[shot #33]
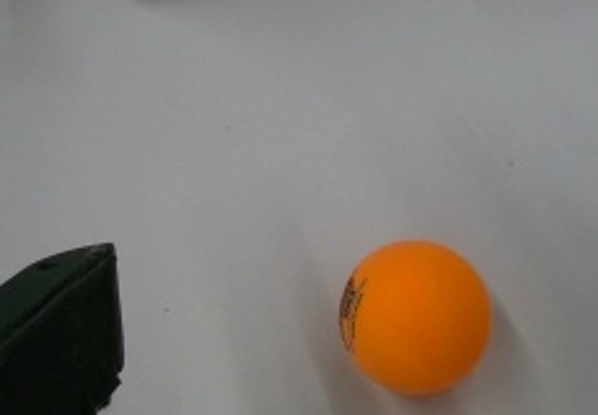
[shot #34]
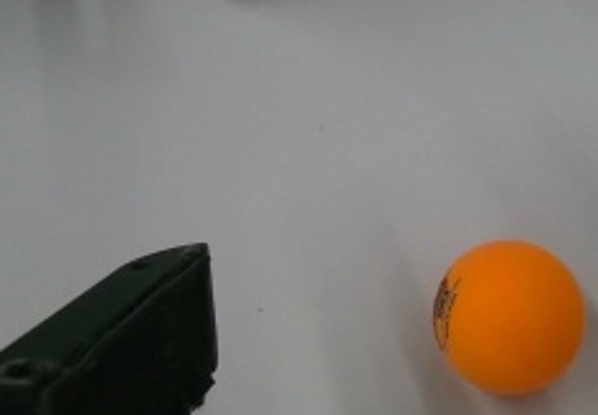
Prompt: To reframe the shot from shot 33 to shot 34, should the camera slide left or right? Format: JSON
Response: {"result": "left"}

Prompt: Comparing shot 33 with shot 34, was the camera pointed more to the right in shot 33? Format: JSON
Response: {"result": "yes"}

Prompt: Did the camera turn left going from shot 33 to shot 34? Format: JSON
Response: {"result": "yes"}

